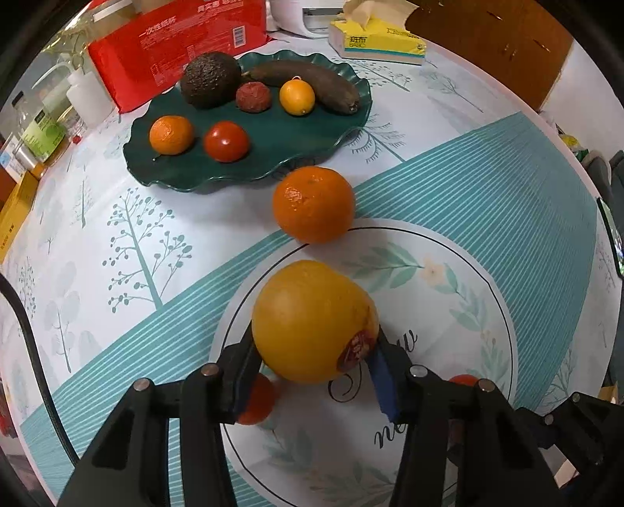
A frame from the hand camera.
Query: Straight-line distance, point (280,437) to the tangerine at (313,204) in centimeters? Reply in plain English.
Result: Estimated: 13 centimetres.
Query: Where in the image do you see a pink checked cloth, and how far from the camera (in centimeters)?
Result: I can't find the pink checked cloth in this picture.
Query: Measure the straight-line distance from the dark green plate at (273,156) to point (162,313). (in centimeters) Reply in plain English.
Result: It comes to 13 centimetres.
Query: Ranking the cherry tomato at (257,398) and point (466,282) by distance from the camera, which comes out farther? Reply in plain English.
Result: That would be point (466,282).
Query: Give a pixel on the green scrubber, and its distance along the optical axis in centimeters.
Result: This photo doesn't show any green scrubber.
